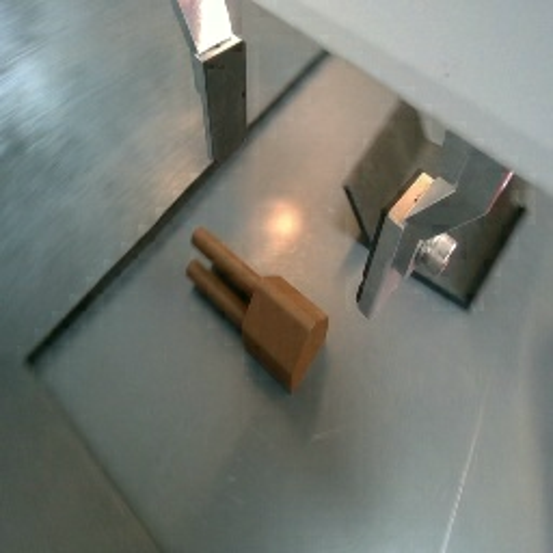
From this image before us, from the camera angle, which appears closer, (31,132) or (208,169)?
(31,132)

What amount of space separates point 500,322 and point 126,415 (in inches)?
10.01

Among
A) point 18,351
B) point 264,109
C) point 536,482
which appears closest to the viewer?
point 536,482

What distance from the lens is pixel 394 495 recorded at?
18.5 cm

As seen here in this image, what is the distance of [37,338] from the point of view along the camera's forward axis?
22.5cm

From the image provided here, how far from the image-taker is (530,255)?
260mm

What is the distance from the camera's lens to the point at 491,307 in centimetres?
23.9

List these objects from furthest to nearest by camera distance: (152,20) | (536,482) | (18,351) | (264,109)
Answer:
(264,109)
(152,20)
(18,351)
(536,482)

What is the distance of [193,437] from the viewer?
0.666 ft

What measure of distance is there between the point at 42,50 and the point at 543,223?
15.66 inches

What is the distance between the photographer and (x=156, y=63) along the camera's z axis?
284 mm

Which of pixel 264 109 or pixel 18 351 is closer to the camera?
pixel 18 351

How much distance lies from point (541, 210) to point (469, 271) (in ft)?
0.322

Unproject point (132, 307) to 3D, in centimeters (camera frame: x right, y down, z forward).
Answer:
(-10.1, 1.6, 24.7)

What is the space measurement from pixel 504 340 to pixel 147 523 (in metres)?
0.240

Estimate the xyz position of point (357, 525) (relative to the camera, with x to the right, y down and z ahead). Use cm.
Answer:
(4.7, 9.9, 17.9)

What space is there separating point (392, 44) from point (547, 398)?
22.2cm

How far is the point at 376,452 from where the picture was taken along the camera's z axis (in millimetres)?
196

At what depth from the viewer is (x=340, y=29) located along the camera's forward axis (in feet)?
0.247

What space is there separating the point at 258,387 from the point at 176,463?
0.059m

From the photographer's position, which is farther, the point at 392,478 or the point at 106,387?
the point at 106,387

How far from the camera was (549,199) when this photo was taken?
11.31 inches

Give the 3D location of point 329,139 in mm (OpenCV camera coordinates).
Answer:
(59, -103, 333)
